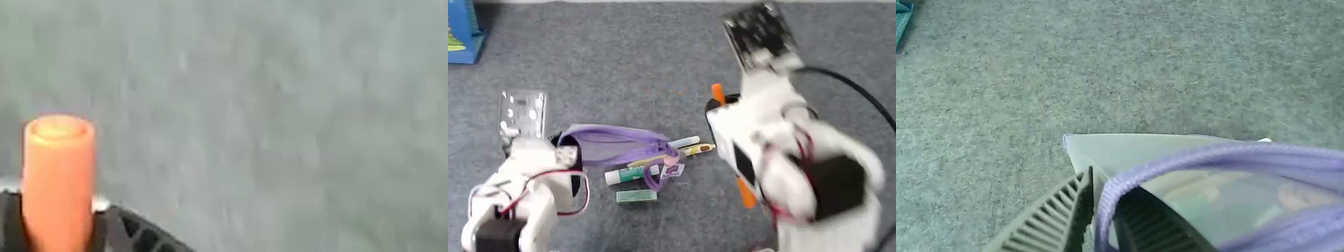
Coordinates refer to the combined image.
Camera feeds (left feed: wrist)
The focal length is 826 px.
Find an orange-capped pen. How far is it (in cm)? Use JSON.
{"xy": [57, 174], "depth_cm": 12.4}
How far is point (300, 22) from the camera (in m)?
0.409
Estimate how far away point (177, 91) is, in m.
0.388
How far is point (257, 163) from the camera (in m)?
0.378
